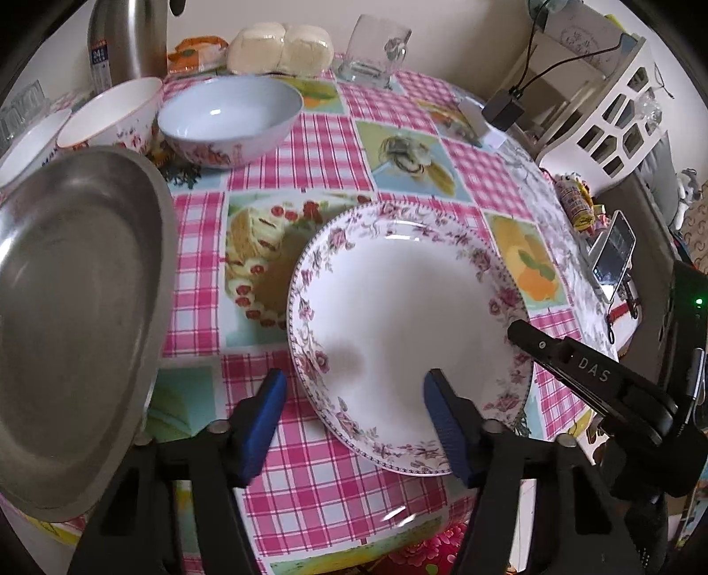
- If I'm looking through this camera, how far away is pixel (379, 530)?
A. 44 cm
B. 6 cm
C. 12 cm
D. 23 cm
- C. 12 cm
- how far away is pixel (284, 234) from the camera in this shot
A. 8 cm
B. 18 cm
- B. 18 cm
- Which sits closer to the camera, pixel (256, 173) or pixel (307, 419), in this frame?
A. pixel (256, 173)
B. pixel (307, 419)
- B. pixel (307, 419)
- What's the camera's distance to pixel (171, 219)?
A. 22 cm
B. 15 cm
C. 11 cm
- C. 11 cm
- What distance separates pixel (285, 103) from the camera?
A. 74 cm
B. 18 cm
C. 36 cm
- B. 18 cm
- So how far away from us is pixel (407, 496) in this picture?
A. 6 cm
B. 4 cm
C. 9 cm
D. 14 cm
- D. 14 cm
